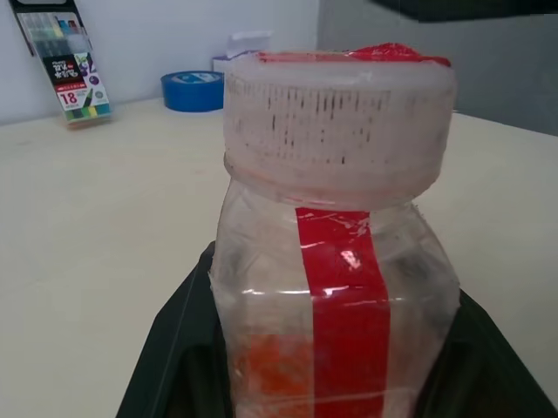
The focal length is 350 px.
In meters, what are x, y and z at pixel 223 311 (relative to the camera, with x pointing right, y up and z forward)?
(-0.010, -0.018, 0.062)

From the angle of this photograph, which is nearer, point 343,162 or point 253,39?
point 343,162

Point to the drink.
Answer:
(270, 365)

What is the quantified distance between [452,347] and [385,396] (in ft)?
0.051

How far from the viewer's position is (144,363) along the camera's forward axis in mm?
59

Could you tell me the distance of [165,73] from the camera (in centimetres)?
64.2

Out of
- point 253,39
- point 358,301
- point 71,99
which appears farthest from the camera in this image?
point 253,39

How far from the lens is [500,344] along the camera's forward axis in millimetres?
65

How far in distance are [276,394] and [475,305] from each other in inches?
1.77

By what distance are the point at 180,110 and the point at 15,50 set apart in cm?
23.9

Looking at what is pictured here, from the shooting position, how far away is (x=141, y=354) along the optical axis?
60 mm

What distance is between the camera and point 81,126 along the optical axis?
0.514m

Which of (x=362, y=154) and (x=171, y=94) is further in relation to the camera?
(x=171, y=94)

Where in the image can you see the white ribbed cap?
[340, 131]

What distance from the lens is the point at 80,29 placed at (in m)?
0.499

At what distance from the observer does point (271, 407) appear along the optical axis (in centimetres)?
6.4

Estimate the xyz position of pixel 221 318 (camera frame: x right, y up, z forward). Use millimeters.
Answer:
(-11, -19, 63)

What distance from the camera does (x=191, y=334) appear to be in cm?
6.1
